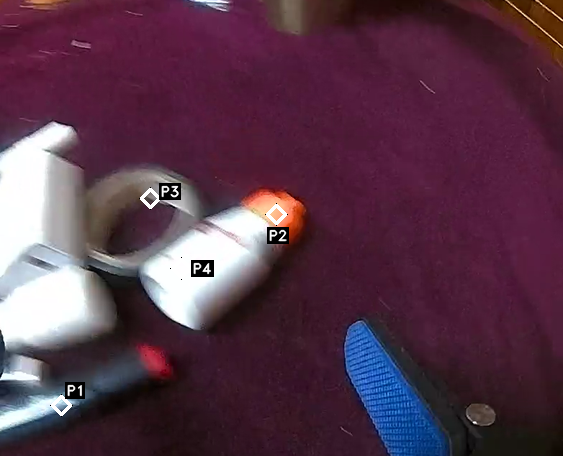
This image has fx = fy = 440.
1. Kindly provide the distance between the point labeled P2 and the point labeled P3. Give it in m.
0.067m
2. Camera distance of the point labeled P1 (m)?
0.138m
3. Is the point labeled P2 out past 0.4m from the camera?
Nope
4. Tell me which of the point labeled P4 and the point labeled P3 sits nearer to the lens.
The point labeled P4
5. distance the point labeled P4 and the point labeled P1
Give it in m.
0.068m
